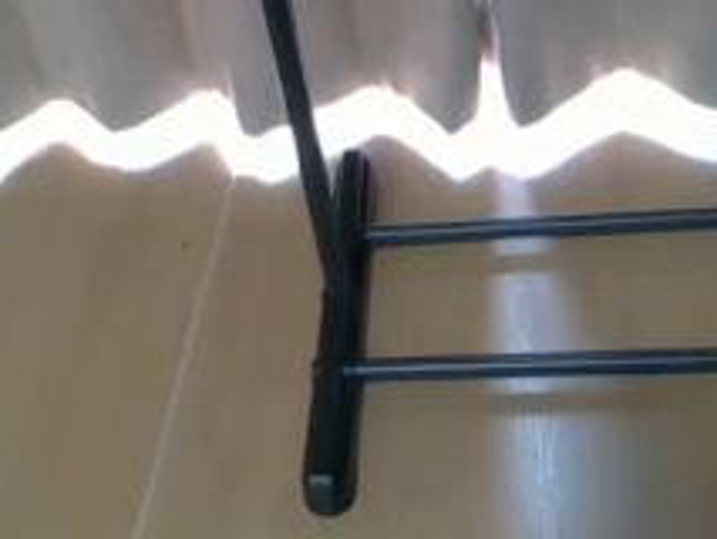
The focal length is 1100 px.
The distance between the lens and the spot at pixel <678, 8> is 1.085 m.
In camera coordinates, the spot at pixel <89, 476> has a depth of 1.011 m.
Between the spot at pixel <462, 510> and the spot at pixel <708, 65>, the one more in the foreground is the spot at pixel <462, 510>.
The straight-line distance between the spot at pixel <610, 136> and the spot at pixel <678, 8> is 0.156 m.
